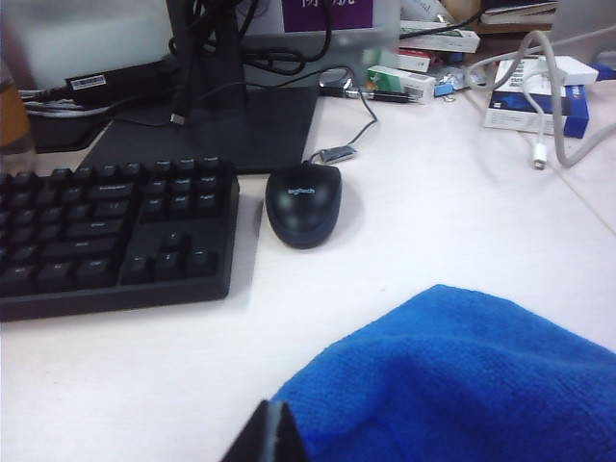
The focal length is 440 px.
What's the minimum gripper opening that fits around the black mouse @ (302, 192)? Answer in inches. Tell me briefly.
The width of the black mouse @ (302, 192) is 2.2 inches.
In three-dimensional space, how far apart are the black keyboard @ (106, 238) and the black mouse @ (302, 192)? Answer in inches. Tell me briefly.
Between the black keyboard @ (106, 238) and the black mouse @ (302, 192), the distance is 5.5 inches.
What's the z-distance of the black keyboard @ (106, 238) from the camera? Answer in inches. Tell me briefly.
Looking through the camera, the black keyboard @ (106, 238) is about 11.8 inches away.
